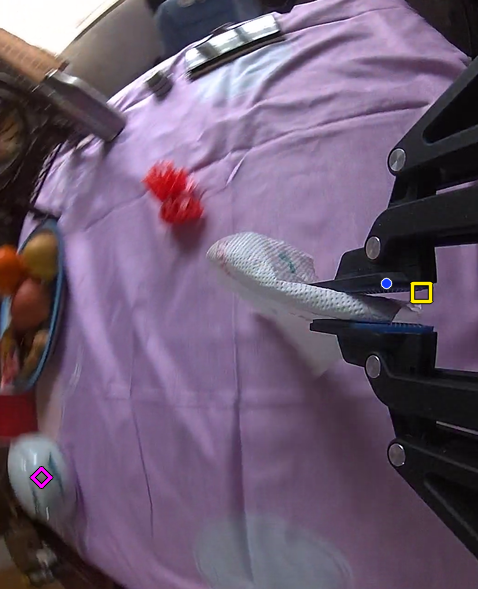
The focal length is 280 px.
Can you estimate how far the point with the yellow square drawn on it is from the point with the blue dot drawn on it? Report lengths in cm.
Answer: 12.5
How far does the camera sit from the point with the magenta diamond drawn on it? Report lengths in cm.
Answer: 25.5
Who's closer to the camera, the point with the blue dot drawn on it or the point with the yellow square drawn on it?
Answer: point with the blue dot drawn on it
